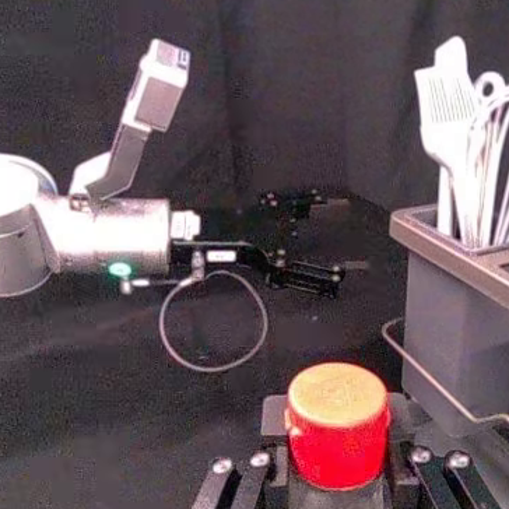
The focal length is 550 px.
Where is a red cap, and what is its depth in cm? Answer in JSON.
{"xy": [337, 423], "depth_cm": 12.4}
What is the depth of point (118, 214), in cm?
39.0
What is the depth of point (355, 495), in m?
0.130
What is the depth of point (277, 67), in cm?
83.5
